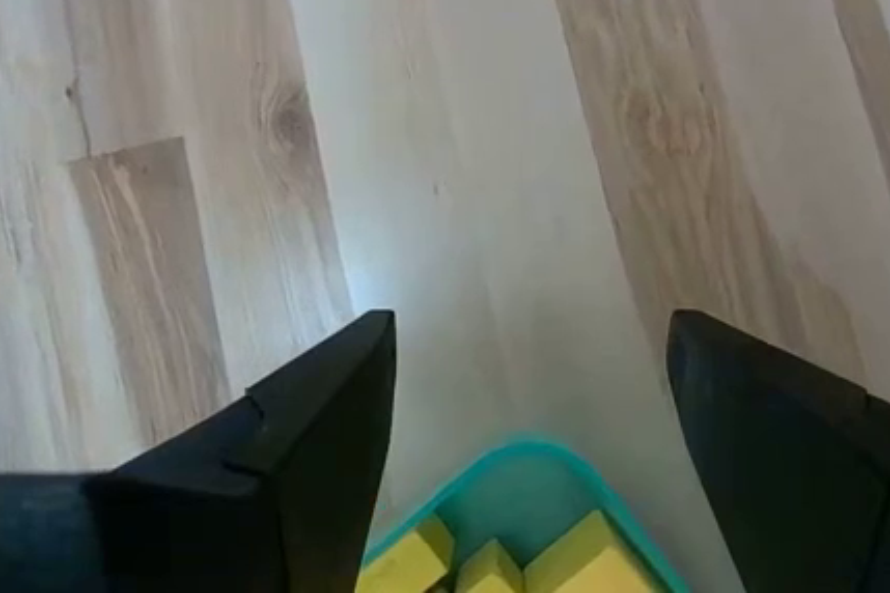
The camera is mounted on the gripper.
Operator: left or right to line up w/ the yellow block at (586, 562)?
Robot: right
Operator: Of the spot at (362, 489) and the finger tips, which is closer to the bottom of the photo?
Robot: the spot at (362, 489)
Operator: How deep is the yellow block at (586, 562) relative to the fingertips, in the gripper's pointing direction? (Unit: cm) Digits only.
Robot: 4.0
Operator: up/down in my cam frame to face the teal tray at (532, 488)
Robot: down
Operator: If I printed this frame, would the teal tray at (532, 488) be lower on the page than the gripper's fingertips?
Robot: yes
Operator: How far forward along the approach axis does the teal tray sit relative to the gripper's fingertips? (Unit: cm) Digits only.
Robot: 7.1
